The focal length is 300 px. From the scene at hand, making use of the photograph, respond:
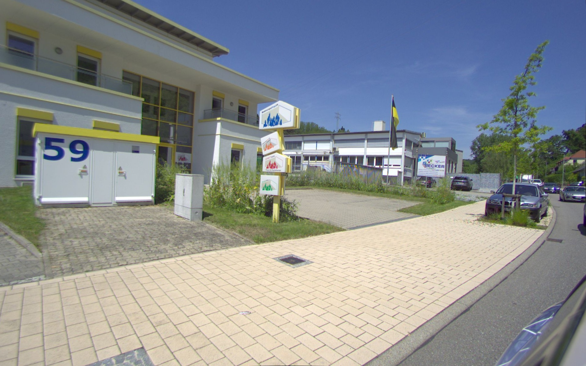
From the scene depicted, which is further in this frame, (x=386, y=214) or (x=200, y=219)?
(x=386, y=214)

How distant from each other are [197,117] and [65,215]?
14.0 meters

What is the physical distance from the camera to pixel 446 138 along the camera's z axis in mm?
41600

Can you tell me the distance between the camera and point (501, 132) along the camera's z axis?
418 inches

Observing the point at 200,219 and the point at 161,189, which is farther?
the point at 161,189

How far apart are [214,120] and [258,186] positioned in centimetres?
1175

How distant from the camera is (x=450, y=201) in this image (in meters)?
15.9

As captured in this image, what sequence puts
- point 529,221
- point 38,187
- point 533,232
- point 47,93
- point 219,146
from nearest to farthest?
point 38,187
point 533,232
point 529,221
point 47,93
point 219,146

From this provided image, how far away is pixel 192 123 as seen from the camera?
20460 mm

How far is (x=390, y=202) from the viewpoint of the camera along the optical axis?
1556 centimetres

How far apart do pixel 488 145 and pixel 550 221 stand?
376cm

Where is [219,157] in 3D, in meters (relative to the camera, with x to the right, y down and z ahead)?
(-4.35, -1.34, 18.98)

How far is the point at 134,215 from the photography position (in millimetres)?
7734

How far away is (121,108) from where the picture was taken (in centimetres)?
1413

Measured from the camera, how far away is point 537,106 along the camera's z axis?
32.6 feet

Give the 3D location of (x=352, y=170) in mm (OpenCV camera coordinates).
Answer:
(5422, -767, 25724)

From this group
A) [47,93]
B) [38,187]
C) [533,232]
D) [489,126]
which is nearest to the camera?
[38,187]

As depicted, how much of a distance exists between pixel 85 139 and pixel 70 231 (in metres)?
3.41

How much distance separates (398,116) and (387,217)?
16.5m

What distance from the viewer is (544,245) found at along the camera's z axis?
7.16 meters

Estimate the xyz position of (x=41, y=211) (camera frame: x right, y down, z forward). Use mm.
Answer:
(-6064, 751, 7406)

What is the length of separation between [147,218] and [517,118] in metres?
11.9

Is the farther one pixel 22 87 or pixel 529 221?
pixel 22 87
